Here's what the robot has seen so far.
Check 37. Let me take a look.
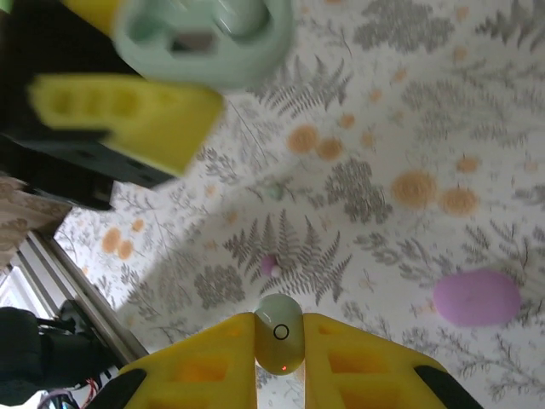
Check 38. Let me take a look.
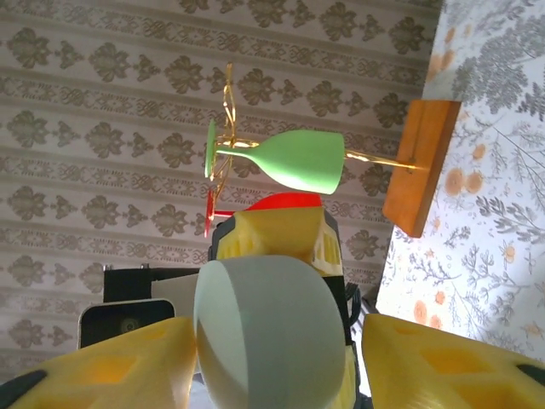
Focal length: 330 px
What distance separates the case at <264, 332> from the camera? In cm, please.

7.2 cm or so.

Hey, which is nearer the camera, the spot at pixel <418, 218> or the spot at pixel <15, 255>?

The spot at pixel <418, 218>, it seems.

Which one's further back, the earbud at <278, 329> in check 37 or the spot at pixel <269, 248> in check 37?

That's the spot at pixel <269, 248> in check 37.

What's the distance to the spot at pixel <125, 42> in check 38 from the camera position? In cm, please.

60.0 cm.

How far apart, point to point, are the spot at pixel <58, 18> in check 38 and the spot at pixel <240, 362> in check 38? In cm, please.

Roughly 73.3 cm.

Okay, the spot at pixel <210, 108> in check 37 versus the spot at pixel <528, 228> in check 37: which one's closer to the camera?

It looks like the spot at pixel <210, 108> in check 37 is nearer.

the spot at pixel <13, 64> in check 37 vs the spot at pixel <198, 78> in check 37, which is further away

The spot at pixel <13, 64> in check 37 is further.

